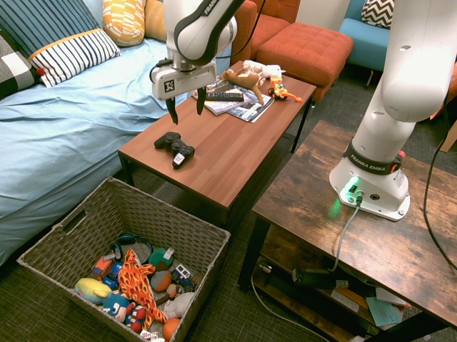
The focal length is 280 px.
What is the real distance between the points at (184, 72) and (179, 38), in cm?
16.5
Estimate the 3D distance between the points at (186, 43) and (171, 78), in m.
0.174
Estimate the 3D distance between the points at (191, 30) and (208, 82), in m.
0.265
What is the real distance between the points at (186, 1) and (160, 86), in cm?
20.7
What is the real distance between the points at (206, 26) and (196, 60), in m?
0.072
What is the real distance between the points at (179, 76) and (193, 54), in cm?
17.7
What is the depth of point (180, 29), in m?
0.575
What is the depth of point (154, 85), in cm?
73.5
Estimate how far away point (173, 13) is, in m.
0.640
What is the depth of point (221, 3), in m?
0.526
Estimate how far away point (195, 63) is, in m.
0.611
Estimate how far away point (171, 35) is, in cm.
67.8
